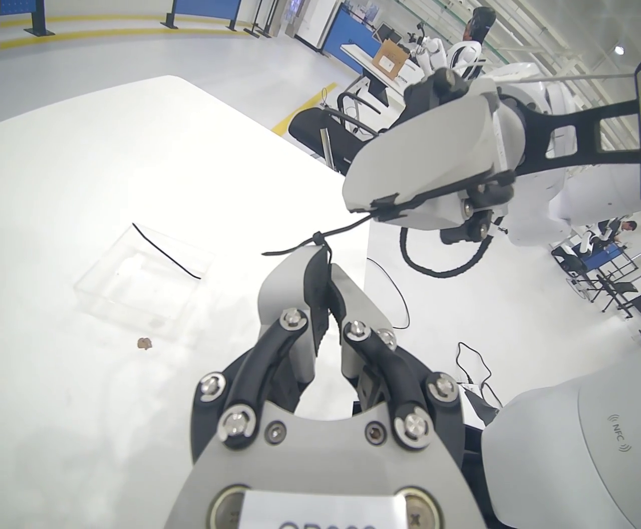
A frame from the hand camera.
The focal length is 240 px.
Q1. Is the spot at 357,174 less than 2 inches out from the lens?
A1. nope

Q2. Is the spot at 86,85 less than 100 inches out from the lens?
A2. yep

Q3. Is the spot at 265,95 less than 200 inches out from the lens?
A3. yep

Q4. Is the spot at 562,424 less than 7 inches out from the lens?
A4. nope

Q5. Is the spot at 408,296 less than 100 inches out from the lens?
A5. yep

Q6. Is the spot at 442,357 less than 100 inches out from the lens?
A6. yep

